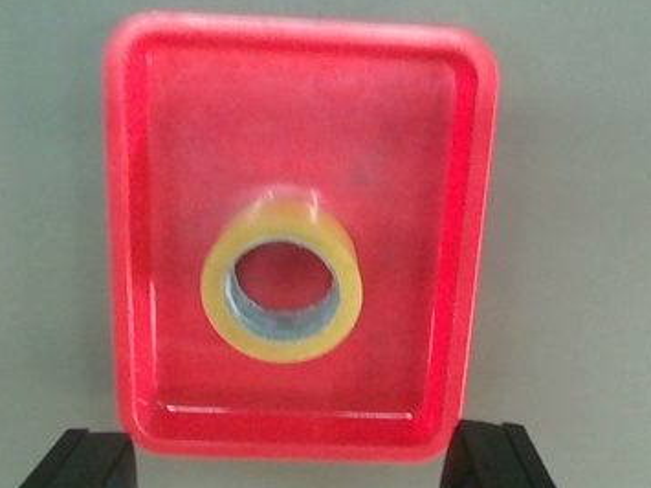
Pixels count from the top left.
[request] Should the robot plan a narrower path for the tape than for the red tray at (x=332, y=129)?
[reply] yes
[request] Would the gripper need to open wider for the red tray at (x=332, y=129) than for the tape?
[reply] yes
